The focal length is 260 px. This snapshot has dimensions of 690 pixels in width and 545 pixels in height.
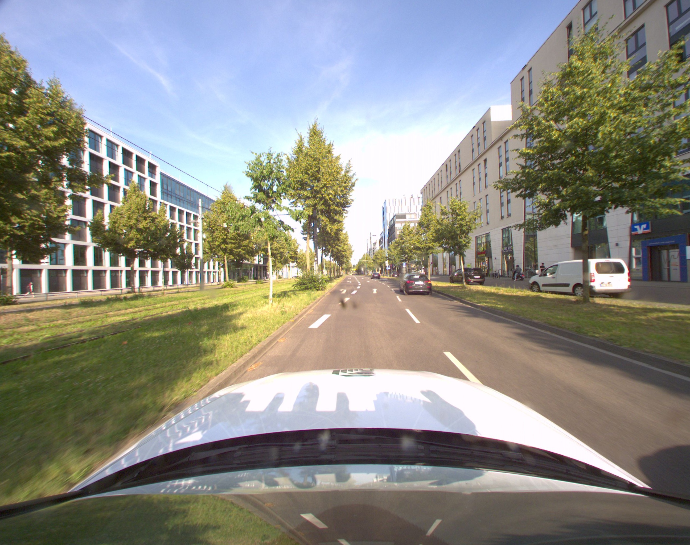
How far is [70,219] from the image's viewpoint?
73.4 ft

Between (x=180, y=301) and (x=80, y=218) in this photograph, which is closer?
(x=180, y=301)

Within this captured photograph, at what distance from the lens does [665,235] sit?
17943 millimetres

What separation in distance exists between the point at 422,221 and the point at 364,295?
14950 mm

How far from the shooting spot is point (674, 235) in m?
17.2

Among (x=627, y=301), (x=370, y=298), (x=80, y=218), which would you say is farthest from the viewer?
(x=80, y=218)

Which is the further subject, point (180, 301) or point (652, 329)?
point (180, 301)

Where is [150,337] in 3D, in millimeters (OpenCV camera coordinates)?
(-4828, 1587, 6234)

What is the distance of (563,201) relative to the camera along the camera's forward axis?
874 cm

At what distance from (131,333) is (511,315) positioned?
10.9 metres

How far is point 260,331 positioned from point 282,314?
2443mm

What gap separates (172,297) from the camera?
1785 cm

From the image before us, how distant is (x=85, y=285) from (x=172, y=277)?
17.9 metres

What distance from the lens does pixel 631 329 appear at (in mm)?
5673

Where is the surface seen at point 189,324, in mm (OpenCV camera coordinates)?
(-4716, 1565, 7598)

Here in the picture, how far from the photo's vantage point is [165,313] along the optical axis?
1056 centimetres

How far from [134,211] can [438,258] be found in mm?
57860

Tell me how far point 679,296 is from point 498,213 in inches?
1137

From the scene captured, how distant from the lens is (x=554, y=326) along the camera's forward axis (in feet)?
20.9

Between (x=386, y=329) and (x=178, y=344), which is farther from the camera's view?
(x=386, y=329)

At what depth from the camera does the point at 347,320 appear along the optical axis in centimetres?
844

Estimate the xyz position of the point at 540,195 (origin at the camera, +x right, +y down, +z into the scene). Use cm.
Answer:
(642, -251, 871)

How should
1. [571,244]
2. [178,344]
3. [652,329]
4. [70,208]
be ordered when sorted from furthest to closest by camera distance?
[571,244]
[70,208]
[652,329]
[178,344]
